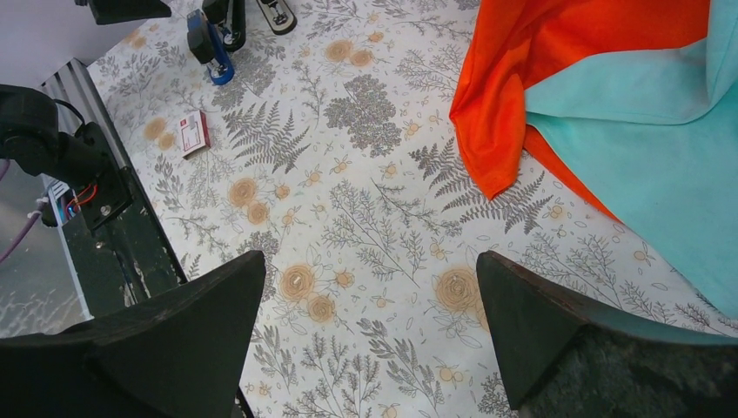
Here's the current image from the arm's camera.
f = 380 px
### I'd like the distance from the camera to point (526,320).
approx. 4.1 inches

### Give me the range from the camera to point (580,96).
approx. 14.1 inches

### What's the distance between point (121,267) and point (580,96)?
approx. 22.3 inches

